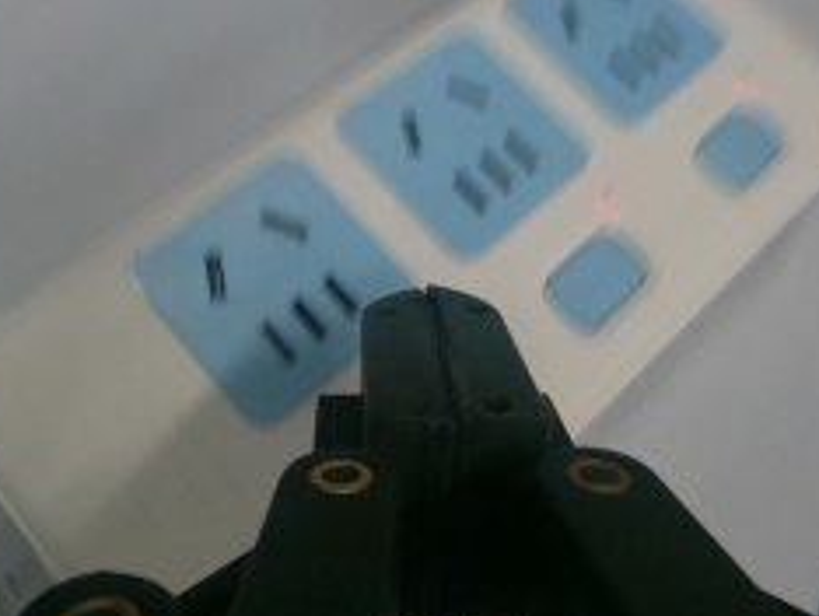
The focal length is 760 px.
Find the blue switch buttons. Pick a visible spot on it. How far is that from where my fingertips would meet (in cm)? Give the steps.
Where the fingertips would meet: pixel (422, 348), depth: about 11.2 cm
Blue switch buttons: pixel (593, 278), depth: about 12.7 cm
Ahead = object depth - fingertip depth = 12.7 - 11.2 = 1.5 cm
Right of the fingertips: about 3.0 cm
Down from the fingertips: about -1.1 cm
Total distance = sqrt(ahead^2 + right^2 + down^2) = sqrt(1.5^2 + 3.0^2 + (-1.1)^2) = 3.5 cm
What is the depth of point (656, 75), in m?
0.142
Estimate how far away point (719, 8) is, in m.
0.150
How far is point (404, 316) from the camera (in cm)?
9.2
